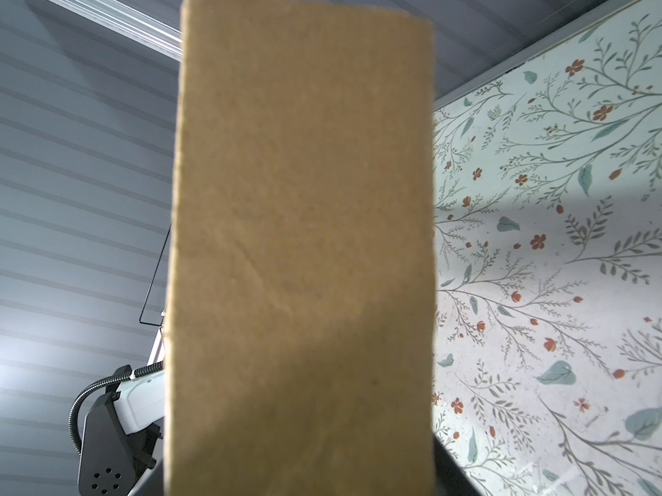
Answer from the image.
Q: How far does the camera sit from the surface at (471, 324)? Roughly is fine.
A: 16 inches
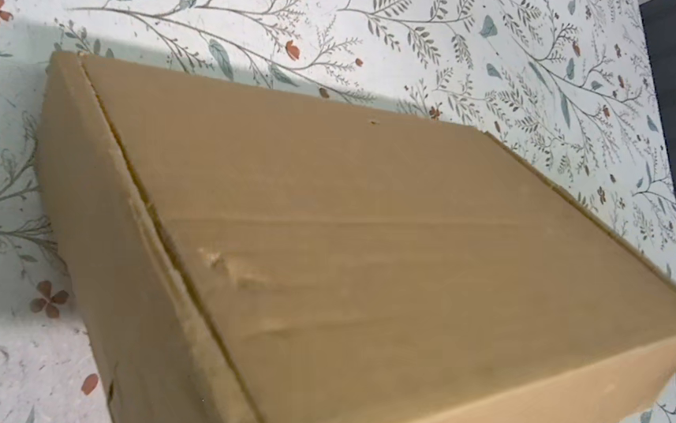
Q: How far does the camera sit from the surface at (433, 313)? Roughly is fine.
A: 7 inches
